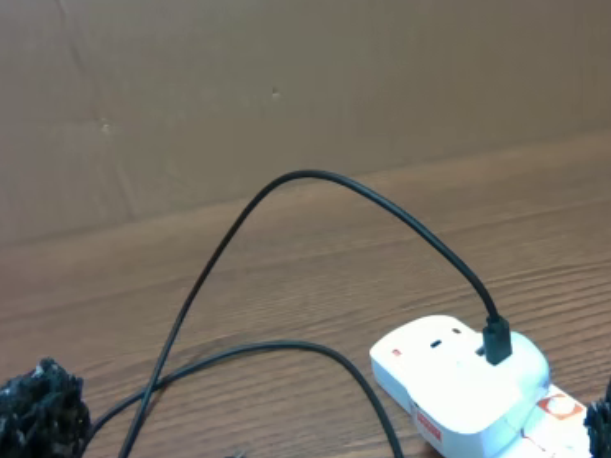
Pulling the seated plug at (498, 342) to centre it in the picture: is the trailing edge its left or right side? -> right
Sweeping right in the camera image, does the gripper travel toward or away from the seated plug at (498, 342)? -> toward
